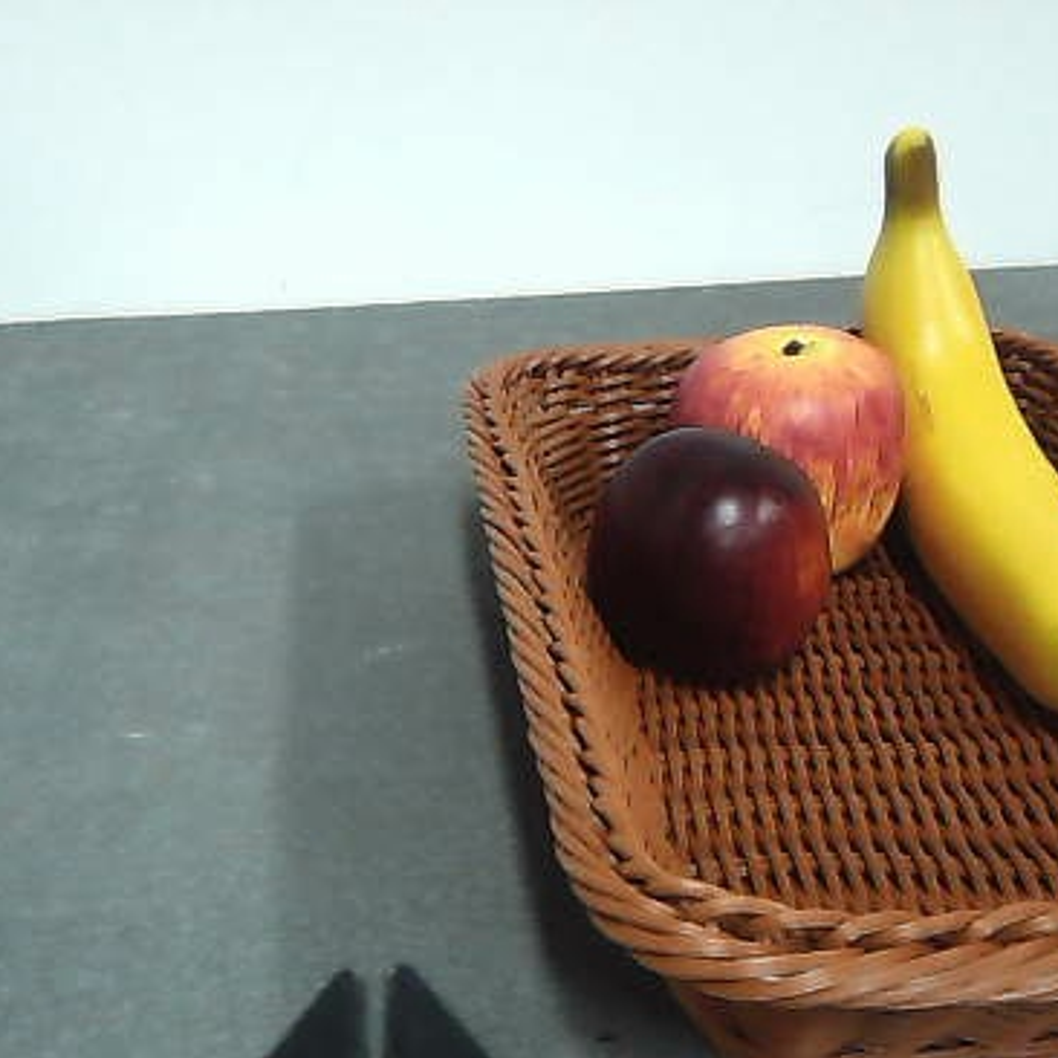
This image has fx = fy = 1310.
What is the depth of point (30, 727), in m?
0.376
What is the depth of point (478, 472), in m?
0.366
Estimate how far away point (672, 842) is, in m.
0.304
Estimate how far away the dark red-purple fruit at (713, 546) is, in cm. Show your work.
Actual size: about 6.4 cm
Edge pixels: (681, 675), (741, 436)
Apparent size = sqrt((741 - 681)^2 + (675 - 436)^2) = 246 px
Depth = focal length * actual size / apparent size = 1310 * 6.4 / 246 = 34.1 cm
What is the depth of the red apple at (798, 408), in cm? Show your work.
Actual size: about 6.7 cm
Edge pixels: (723, 339), (894, 495)
Apparent size = sqrt((894 - 723)^2 + (495 - 339)^2) = 231 px
Depth = focal length * actual size / apparent size = 1310 * 6.7 / 231 = 38.0 cm
